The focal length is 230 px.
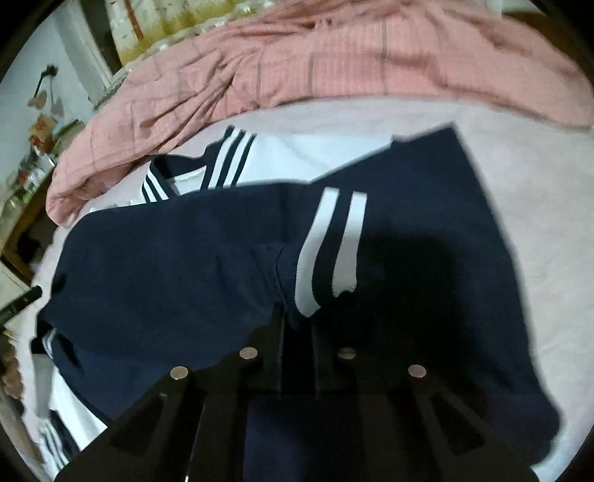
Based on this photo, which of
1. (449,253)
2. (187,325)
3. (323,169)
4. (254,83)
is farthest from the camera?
(254,83)

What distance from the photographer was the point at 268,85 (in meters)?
0.32

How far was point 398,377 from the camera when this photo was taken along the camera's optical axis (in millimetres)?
58

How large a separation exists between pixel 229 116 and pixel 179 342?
408mm

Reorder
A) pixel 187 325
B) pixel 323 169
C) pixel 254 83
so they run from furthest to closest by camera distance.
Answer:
pixel 254 83 → pixel 323 169 → pixel 187 325

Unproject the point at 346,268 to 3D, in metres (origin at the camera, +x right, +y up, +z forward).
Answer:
(0.027, -0.009, 0.117)

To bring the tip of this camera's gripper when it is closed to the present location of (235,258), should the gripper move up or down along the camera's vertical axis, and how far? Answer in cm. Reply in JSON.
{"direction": "up", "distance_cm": 3.2}

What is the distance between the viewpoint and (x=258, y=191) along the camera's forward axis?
15.5 cm

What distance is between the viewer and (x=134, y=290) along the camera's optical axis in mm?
142

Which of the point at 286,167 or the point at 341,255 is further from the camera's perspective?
the point at 286,167

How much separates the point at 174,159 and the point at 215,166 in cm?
11.9

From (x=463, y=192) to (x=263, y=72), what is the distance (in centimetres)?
37.1

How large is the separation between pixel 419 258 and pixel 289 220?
8.2 cm

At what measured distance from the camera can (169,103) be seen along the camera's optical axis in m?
0.34

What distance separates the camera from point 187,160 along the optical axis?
0.913 ft

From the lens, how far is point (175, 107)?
1.133ft

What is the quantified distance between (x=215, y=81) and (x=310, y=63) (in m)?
0.20

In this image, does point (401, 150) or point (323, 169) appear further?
point (323, 169)

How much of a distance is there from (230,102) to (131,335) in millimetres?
414

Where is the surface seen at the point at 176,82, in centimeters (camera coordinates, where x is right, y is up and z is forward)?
(-24.8, 34.9, 32.9)

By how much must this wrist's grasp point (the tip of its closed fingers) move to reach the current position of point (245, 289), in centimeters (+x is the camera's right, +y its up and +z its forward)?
(-3.0, 1.4, 0.2)

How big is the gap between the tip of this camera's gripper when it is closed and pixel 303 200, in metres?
0.07

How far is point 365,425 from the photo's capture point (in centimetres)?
4.2

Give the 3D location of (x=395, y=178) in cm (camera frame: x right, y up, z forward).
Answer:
(6.6, 4.8, 13.6)

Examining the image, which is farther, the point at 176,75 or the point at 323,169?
the point at 176,75

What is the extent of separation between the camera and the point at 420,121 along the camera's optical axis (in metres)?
0.21

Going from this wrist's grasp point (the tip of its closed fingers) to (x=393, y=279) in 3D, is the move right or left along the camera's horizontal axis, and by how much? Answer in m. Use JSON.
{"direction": "right", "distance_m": 0.050}
